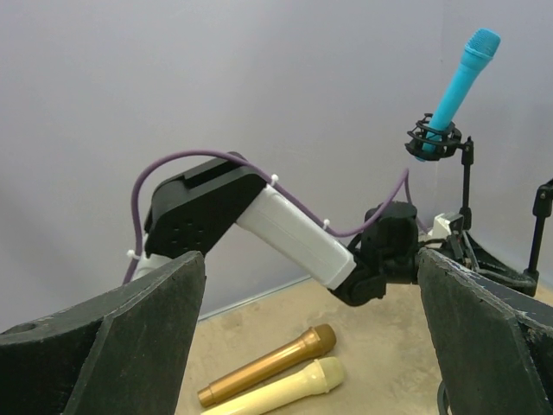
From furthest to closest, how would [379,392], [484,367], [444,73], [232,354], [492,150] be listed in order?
[444,73], [492,150], [232,354], [379,392], [484,367]

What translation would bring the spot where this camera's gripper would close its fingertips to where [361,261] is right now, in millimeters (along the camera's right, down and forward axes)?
(102, 44, 347)

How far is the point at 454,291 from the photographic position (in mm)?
100

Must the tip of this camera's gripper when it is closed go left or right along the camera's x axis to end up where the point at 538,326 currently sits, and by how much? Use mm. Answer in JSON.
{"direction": "right", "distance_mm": 33}

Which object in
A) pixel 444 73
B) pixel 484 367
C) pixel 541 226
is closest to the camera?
pixel 484 367

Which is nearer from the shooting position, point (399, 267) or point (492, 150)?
point (399, 267)

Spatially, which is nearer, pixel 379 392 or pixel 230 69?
pixel 379 392

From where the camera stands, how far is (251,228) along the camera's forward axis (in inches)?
16.32

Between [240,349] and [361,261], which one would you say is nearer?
[361,261]

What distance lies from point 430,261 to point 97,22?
0.636m

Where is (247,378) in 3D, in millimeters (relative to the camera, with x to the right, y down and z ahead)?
(-44, 268, 591)

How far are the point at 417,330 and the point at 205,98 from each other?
1.809 feet

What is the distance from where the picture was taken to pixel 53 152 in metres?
0.632

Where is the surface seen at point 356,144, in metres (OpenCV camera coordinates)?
(0.176, -0.137, 0.810)

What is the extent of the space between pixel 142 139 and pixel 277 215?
1.191ft

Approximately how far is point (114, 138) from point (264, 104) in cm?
26.7

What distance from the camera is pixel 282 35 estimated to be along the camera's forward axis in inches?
26.69

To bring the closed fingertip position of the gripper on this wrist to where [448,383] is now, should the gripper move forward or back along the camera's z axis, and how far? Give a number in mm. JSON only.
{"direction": "back", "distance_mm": 43}

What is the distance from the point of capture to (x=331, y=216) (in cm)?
85.5

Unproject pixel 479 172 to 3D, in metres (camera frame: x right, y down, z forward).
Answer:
(0.447, -0.077, 0.784)

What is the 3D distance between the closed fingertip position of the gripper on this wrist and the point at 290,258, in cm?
30.4

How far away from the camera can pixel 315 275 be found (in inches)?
18.41

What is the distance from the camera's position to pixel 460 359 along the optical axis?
95 millimetres

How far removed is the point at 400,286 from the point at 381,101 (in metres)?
0.393

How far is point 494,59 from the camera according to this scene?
678 mm

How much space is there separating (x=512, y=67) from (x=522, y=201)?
10.03 inches

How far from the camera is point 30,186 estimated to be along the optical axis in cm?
64.1
